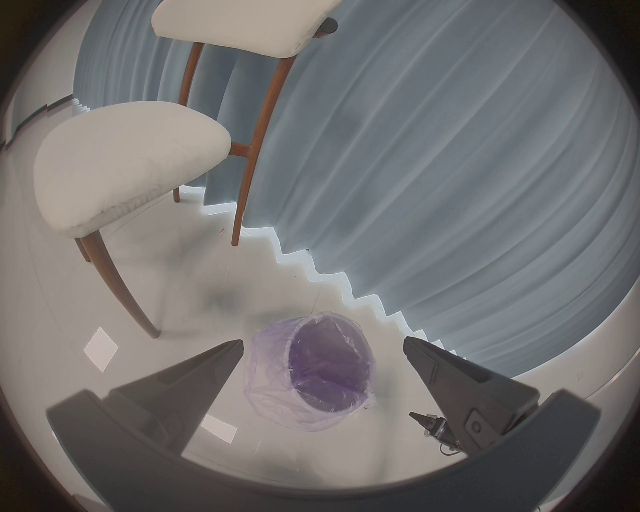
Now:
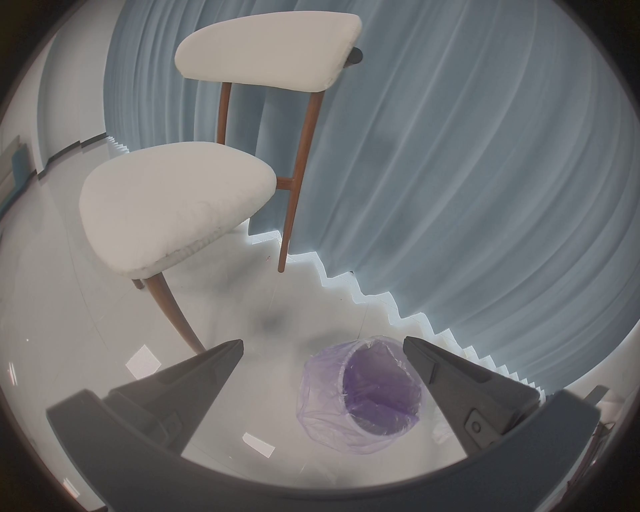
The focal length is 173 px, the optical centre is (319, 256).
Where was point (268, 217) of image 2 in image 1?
[226, 187]
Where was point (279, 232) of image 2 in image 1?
[235, 203]
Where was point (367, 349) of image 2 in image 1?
[315, 325]
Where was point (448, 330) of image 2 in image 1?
[399, 313]
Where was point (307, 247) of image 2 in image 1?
[264, 221]
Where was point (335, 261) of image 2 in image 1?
[290, 237]
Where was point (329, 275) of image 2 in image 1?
[284, 251]
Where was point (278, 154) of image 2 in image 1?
[240, 121]
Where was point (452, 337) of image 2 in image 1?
[403, 319]
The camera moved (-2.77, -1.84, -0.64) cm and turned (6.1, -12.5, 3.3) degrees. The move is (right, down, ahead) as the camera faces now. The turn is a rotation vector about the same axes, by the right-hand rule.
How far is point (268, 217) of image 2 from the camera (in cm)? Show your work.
Match in image 1: (226, 187)
Lens distortion: too large to triangulate
Depth ~ 71.8 cm
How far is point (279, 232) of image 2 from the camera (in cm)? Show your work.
Match in image 1: (235, 203)
Lens distortion: too large to triangulate
Depth ~ 82.3 cm
